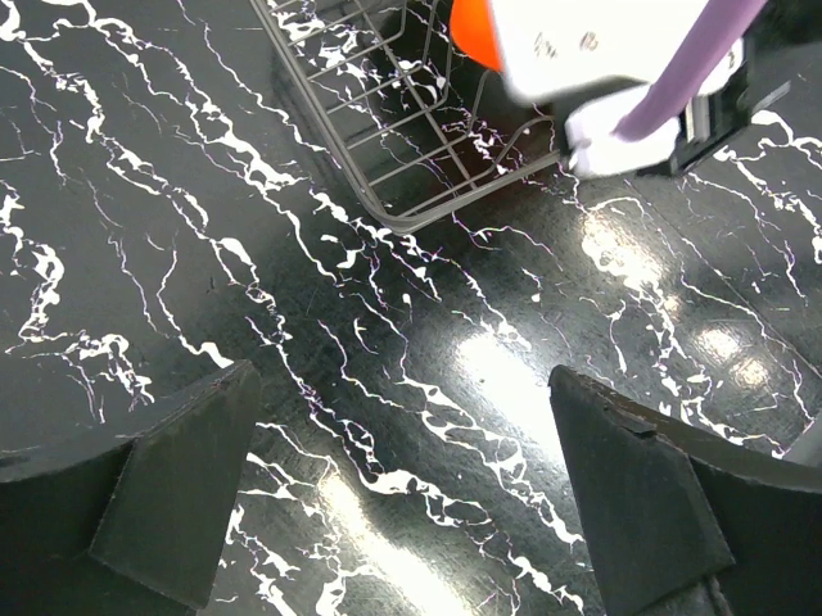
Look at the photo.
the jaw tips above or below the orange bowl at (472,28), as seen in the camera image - below
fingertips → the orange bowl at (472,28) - 20 centimeters
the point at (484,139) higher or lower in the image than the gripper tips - higher
